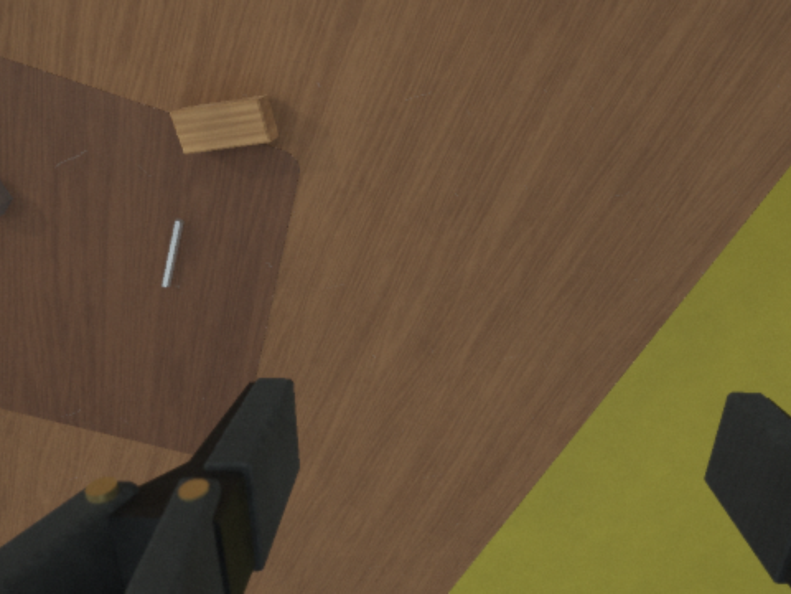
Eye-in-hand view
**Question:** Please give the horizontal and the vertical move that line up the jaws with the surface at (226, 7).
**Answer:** left: 16.2 cm, up: 13.0 cm

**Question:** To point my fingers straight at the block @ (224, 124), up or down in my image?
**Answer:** up

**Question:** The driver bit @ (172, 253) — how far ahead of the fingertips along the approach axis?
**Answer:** 31.7 cm

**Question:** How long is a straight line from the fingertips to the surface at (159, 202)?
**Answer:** 40.1 cm

